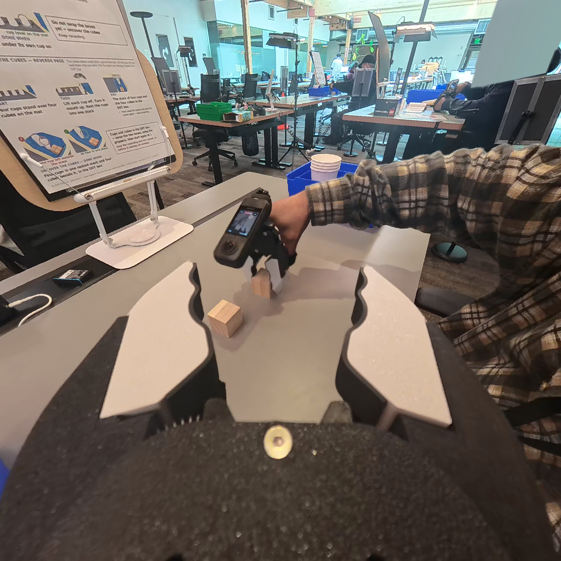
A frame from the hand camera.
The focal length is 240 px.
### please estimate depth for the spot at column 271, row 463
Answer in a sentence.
The distance between the lens and the spot at column 271, row 463 is 4.6 cm.

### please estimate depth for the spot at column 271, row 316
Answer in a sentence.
The distance between the lens and the spot at column 271, row 316 is 42.5 cm.

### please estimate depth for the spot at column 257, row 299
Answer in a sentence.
The distance between the lens and the spot at column 257, row 299 is 45.7 cm.

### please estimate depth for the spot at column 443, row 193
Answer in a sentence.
The distance between the lens and the spot at column 443, row 193 is 35.8 cm.

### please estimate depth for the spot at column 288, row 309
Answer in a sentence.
The distance between the lens and the spot at column 288, row 309 is 43.6 cm.

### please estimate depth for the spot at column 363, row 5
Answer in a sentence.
The distance between the lens and the spot at column 363, row 5 is 490.9 cm.

